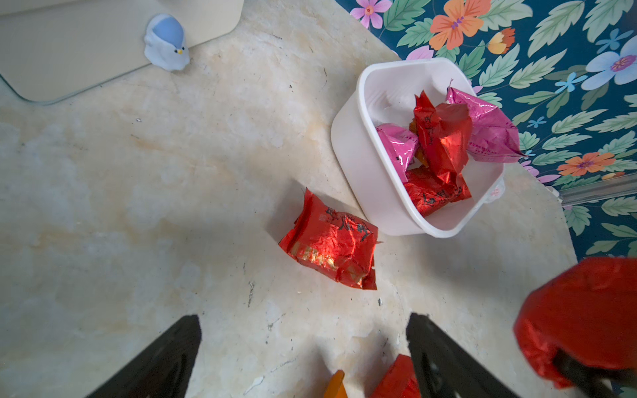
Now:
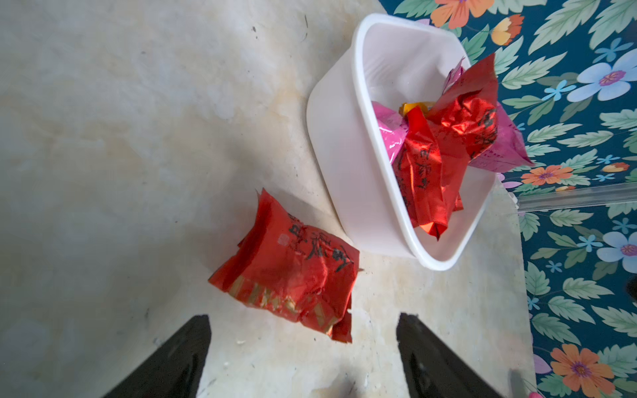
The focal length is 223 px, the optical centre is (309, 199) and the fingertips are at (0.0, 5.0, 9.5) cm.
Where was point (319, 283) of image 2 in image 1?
[350, 250]
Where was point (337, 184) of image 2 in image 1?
[358, 184]
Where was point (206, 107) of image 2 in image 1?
[266, 141]
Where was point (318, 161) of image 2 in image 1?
[342, 169]
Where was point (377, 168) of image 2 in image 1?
[383, 169]
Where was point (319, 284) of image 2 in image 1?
[349, 250]
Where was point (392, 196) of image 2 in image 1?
[396, 185]
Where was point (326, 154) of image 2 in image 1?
[347, 163]
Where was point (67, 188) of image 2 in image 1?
[202, 194]
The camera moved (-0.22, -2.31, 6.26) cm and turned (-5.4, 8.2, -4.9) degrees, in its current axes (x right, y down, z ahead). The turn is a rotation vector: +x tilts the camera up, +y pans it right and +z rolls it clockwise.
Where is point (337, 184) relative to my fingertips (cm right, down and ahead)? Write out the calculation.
Same point in image 1: (358, 184)
Lens distortion: small
Corrected for the turn = (358, 184) rotated by (5.4, -8.2, 4.9) degrees = (328, 166)
Disparity in y = 166 − 184 = -18 px
Pixels from centre = 166 − 199 = -33 px
Depth = (focal length × move down − pixels from centre × move ahead) / disparity = (223 × (-2.31) − (-33) × 6.26) / (-18) = (-515.13 − (-206.58)) / (-18) = -308.55 / (-18) = 17.1 cm
Right of the camera = (x − centre x) × depth / focal length = (337 − 309) × 17.1 / 223 = 2.1 cm
Down from the camera = (y − centre y) × depth / focal length = (184 − 199) × 17.1 / 223 = -1.2 cm
From the fingertips = (right, down, depth) − fingertips = (2.1, -1.2, 17.1) − (0.0, 5.0, 9.5) = (2.1, -6.2, 7.6) cm
Would the fingertips close on that exact spot? no
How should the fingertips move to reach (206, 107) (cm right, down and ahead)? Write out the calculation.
Same point in image 1: (266, 141)
Lens distortion: small
Corrected for the turn = (266, 141) rotated by (5.4, -8.2, 4.9) degrees = (236, 110)
Disparity in x = 236 − 206 = 30 px
Pixels from centre = 236 − 309 = -73 px
Depth = (focal length × move right − pixels from centre × move ahead) / disparity = (223 × (-0.22) − (-73) × 6.26) / 30 = (-49.06 − (-456.98)) / 30 = 407.92 / 30 = 13.6 cm
Right of the camera ≈ -6.3 cm
Down from the camera ≈ -5.3 cm
From the fingertips = (right, down, depth) − fingertips = (-6.3, -5.3, 13.6) − (0.0, 5.0, 9.5) = (-6.3, -10.3, 4.1) cm
Would the fingertips close on that exact spot? no
